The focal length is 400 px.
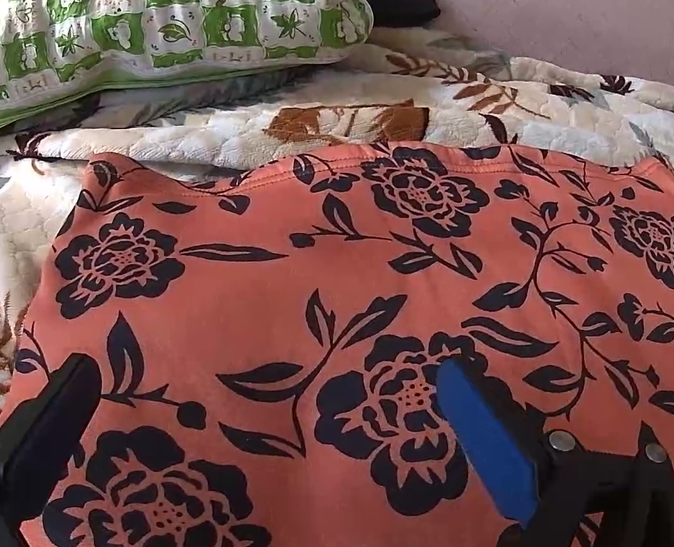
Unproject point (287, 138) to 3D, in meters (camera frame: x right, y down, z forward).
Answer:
(-0.032, -0.092, 0.257)

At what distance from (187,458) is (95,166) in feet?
0.608

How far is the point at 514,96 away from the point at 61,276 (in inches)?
16.38

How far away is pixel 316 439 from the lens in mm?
128

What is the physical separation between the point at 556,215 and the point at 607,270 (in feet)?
0.167

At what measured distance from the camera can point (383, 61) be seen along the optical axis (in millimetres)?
379

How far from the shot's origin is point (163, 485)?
0.108m

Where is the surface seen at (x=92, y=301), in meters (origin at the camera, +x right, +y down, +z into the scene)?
(-0.104, 0.014, 0.147)

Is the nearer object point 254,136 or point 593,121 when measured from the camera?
point 254,136

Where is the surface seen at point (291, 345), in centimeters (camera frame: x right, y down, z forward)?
(-1.7, 2.7, 14.8)

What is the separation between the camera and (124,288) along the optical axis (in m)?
0.150

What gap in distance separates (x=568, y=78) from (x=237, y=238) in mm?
462

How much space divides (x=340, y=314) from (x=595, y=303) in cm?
13.6

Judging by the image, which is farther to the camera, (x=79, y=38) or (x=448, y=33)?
(x=448, y=33)

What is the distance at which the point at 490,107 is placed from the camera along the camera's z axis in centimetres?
34.0

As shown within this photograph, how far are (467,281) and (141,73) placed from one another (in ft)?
1.012

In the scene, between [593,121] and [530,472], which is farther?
[593,121]

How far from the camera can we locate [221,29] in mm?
266

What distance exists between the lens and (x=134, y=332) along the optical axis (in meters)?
0.137

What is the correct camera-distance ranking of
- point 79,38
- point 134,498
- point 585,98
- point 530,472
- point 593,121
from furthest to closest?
point 585,98, point 593,121, point 79,38, point 134,498, point 530,472

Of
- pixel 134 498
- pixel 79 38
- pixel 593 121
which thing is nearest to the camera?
pixel 134 498

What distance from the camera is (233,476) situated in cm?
11.6

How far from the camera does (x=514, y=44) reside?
385mm
